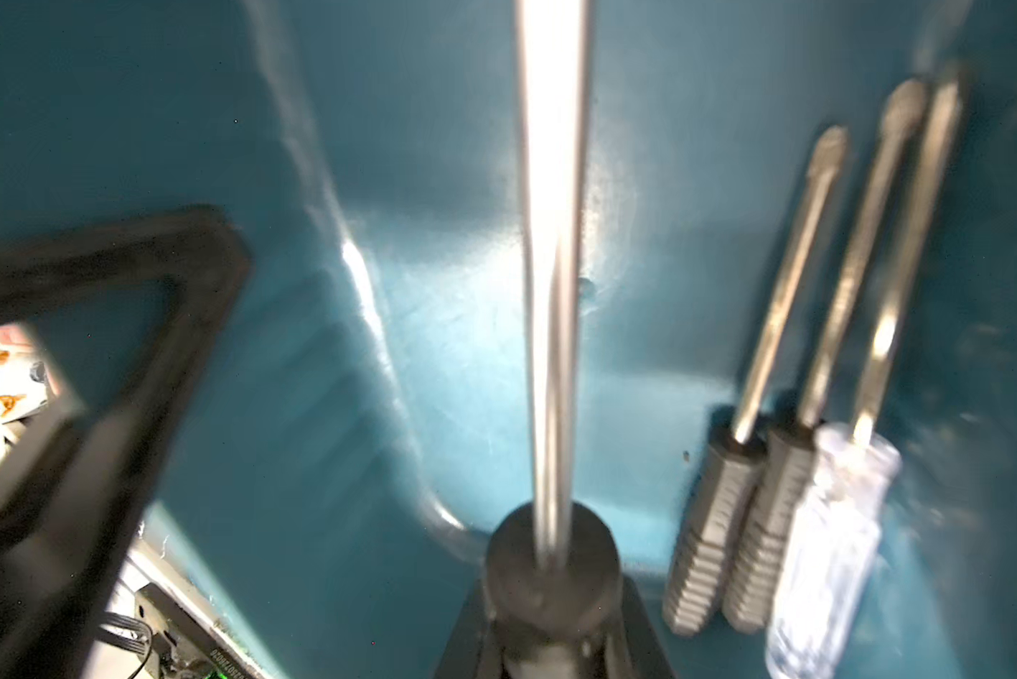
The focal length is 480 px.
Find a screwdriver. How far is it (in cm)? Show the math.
Location: (728, 478)
Opposite edges: (676, 633), (844, 129)
Apparent span = √((844 − 676)² + (633 − 129)²) = 531 px
True span ≈ 14.0 cm
Distance = focal length × true span ÷ apparent span = 480 × 14.0 ÷ 531 = 12.7 cm
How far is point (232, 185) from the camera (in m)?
0.095
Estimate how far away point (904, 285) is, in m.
0.095
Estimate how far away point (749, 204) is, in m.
0.101
